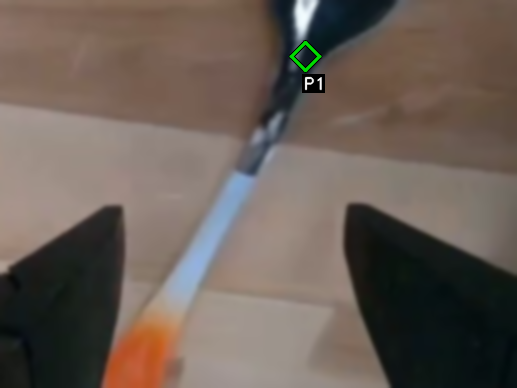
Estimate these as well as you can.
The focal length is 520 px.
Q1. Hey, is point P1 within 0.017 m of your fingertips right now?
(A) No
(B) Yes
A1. A

